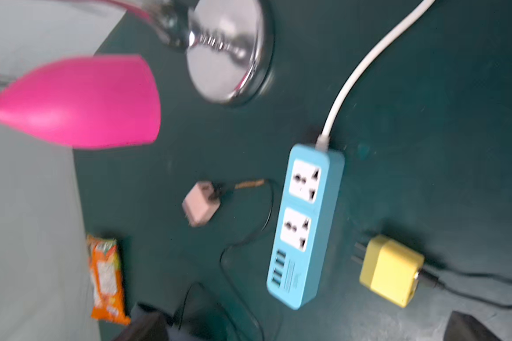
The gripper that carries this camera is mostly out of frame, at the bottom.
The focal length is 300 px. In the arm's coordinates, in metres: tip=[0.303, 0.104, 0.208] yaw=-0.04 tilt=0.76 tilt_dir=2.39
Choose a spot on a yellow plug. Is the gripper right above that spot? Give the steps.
Yellow plug: at (393, 265)
Where the gripper would land: (434, 230)
Offset right in the picture ~ -0.027 m
Offset up in the picture ~ -0.027 m
Picture right, in the arm's axes = (cos(yaw), sin(yaw)) = (cos(-0.04), sin(-0.04)) = (0.999, -0.040)
Picture up, in the arm's axes = (-sin(yaw), cos(yaw)) = (0.040, 0.999)
Move = offset right * picture right + offset up * picture up = -0.027 * (0.999, -0.040) + (-0.027) * (0.040, 0.999) = (-0.028, -0.026) m
Goal = tip + move = (0.303, 0.104) + (-0.028, -0.026) = (0.275, 0.078) m
Length of the move = sqrt((-0.028)**2 + (-0.026)**2) = 0.038 m
Lined up (within 0.02 m)? 0.038 >= 0.02, so no
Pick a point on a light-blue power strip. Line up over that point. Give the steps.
Light-blue power strip: at (314, 168)
Where the gripper would land: (434, 230)
Offset right in the picture ~ -0.103 m
Offset up in the picture ~ 0.051 m
Picture right, in the arm's axes = (cos(yaw), sin(yaw)) = (cos(-0.04), sin(-0.04)) = (0.999, -0.040)
Picture up, in the arm's axes = (-sin(yaw), cos(yaw)) = (0.040, 0.999)
Move = offset right * picture right + offset up * picture up = -0.103 * (0.999, -0.040) + 0.051 * (0.040, 0.999) = (-0.101, 0.055) m
Goal = tip + move = (0.303, 0.104) + (-0.101, 0.055) = (0.202, 0.159) m
Length of the move = sqrt((-0.101)**2 + 0.055**2) = 0.115 m
Lined up to begin with (within 0.02 m)? 0.115 >= 0.02, so no
